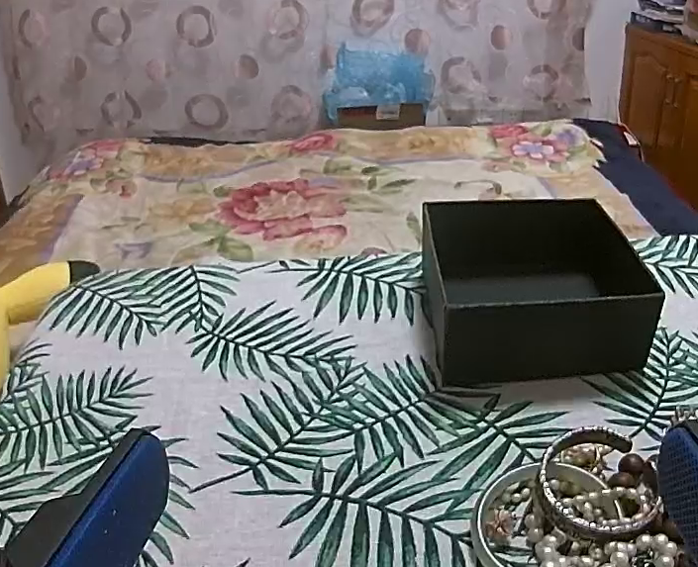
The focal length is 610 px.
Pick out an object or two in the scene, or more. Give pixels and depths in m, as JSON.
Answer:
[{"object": "leaf-print cloth", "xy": [317, 478], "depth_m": 0.293}, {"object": "floral bedspread", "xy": [317, 191], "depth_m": 1.293}]

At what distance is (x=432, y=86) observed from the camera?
2.153 metres

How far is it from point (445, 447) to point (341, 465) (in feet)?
0.178

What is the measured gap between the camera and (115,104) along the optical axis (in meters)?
2.095

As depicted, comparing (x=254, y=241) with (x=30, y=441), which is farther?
(x=254, y=241)

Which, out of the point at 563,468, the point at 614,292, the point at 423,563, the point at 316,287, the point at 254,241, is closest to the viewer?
the point at 423,563

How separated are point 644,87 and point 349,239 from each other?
160.3 centimetres

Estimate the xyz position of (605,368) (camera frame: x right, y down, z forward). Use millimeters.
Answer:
(150, 52, 335)

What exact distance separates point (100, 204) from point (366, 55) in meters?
1.231

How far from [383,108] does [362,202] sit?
87.0 centimetres

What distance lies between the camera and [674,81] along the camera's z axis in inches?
71.64

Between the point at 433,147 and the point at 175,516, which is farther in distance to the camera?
the point at 433,147

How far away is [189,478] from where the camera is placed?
0.295 metres

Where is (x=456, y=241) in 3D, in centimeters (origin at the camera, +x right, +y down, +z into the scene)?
(7.5, -2.9, 42.3)

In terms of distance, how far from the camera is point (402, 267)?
17.96 inches

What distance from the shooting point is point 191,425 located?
1.073ft

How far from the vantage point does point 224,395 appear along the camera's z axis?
348mm

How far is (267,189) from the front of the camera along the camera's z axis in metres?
1.309
